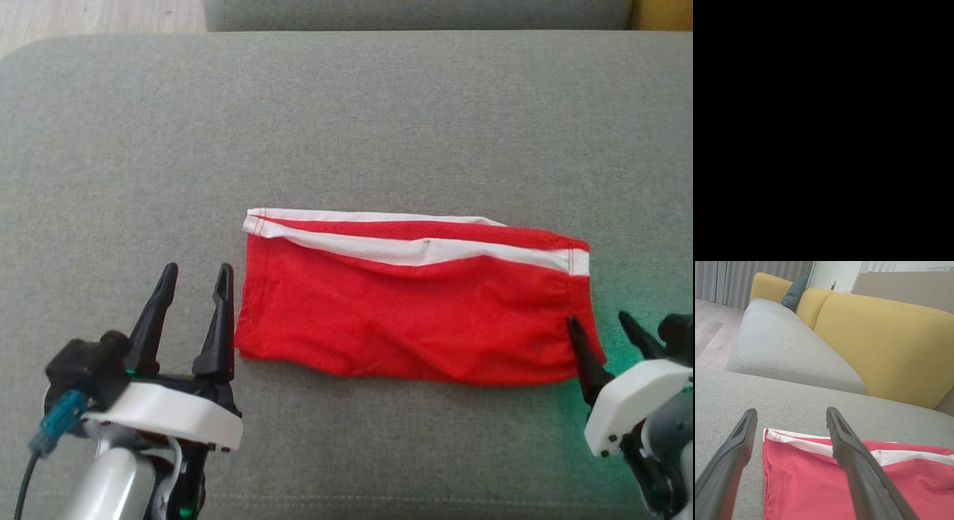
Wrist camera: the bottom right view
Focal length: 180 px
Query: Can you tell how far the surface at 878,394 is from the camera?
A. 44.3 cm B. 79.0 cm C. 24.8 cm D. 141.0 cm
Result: B.
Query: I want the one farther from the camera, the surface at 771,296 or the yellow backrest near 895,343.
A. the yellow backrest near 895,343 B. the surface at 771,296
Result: B.
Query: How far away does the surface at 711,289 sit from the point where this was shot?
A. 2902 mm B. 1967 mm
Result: A.
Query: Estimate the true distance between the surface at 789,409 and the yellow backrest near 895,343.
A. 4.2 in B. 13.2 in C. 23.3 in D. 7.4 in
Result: C.
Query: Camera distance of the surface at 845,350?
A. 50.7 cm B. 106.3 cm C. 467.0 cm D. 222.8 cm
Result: B.
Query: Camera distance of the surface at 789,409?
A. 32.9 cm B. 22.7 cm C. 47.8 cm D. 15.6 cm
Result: A.
